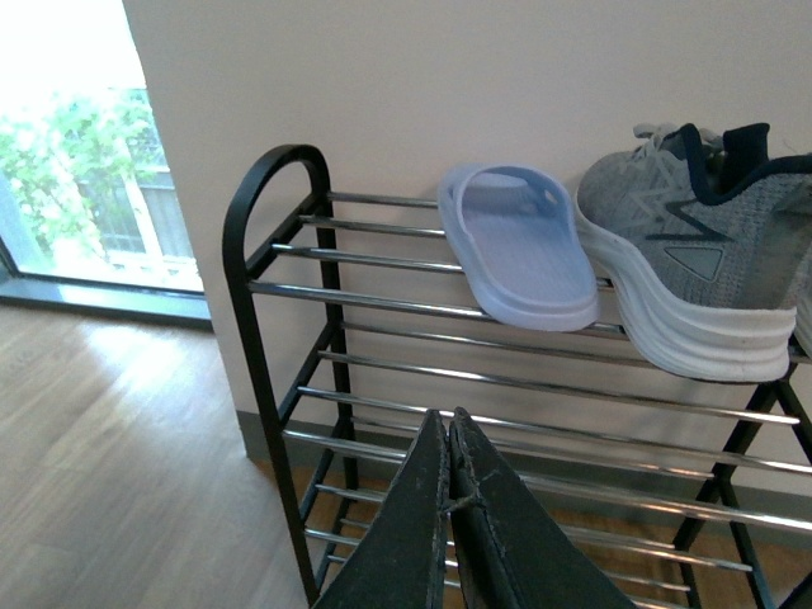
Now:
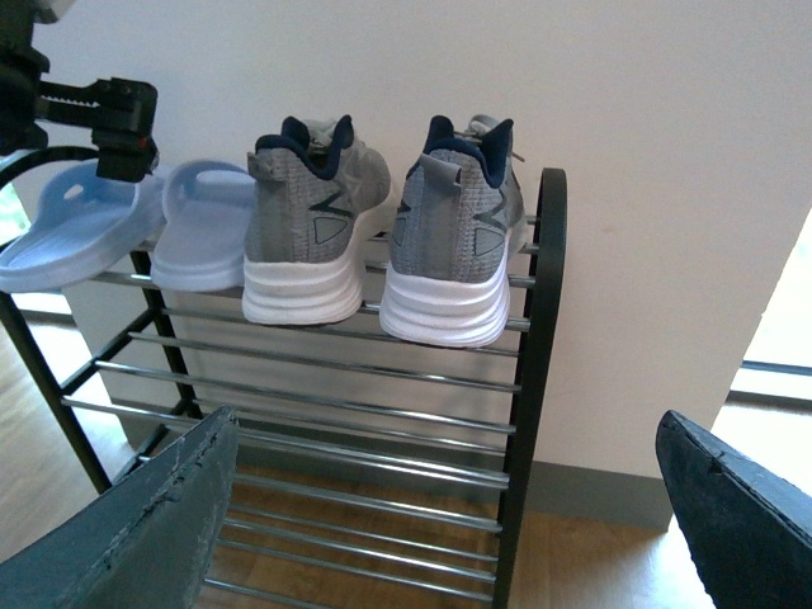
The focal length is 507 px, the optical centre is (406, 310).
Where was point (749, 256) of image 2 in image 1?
hidden
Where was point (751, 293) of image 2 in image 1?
hidden
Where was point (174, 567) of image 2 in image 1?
on the gripper
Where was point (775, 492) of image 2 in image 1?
on the gripper
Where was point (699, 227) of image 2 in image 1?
hidden
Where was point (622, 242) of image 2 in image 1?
hidden
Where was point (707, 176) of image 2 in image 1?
hidden
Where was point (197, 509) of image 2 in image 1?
on the gripper
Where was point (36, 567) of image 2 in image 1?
on the gripper
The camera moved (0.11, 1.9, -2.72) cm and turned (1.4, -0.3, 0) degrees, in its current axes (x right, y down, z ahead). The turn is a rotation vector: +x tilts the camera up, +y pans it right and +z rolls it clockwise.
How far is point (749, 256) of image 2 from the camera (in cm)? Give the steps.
Same point in image 1: hidden, so can't triangulate
Depth ≈ 52.7 cm
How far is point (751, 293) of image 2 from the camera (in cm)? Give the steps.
Same point in image 1: hidden, so can't triangulate
Depth ≈ 54.7 cm
